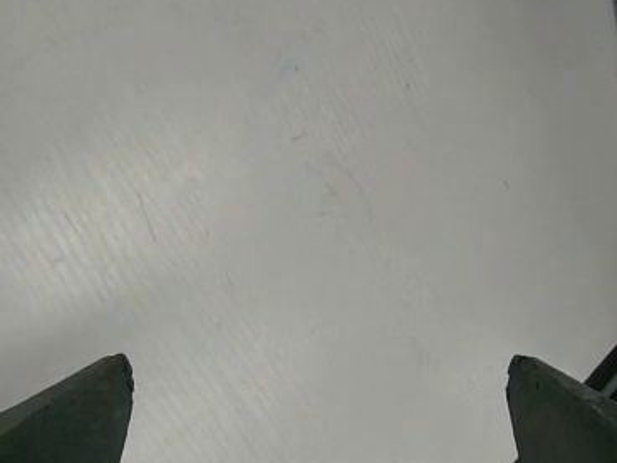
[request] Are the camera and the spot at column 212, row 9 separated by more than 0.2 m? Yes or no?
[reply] Yes
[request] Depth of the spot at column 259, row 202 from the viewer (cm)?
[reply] 35 cm
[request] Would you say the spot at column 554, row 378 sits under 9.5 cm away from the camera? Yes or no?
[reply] No
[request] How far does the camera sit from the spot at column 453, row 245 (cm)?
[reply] 42 cm
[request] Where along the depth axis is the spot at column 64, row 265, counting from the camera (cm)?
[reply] 29 cm
